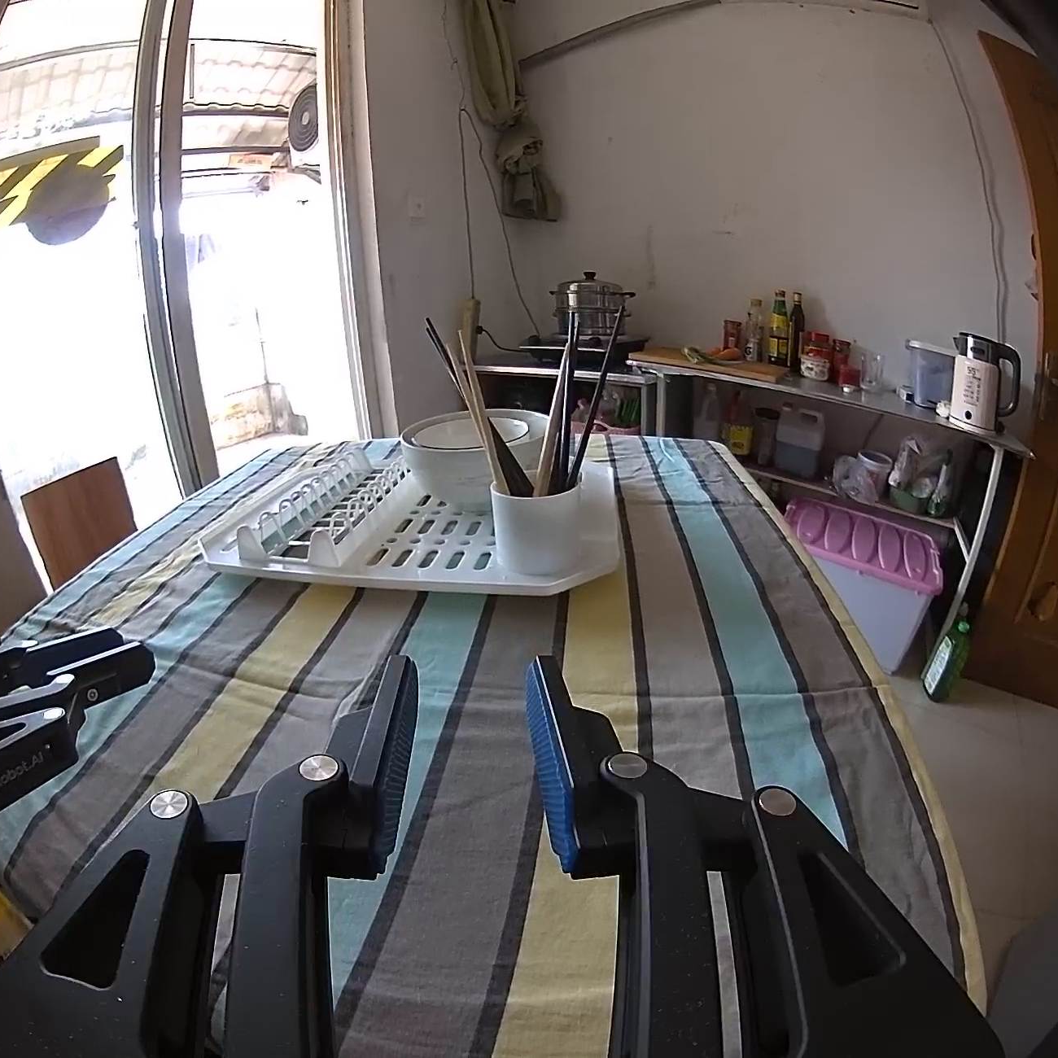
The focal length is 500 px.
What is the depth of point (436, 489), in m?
0.47
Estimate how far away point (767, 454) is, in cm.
140.8
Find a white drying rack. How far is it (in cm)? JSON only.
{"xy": [378, 538], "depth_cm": 45.3}
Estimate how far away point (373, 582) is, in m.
0.37
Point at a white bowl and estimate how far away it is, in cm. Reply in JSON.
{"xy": [446, 461], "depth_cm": 43.7}
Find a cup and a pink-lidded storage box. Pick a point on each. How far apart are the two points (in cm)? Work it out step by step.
Cup: at (536, 531), depth: about 35.1 cm
Pink-lidded storage box: at (885, 567), depth: about 96.2 cm
Difference in the image plane: about 103.3 cm
Depth difference = 96.2 - 35.1 = 61.1 cm
Total distance = sqrt(difference in the image plane^2 + depth difference^2) = sqrt(103.3^2 + 61.1^2) = 120.0 cm
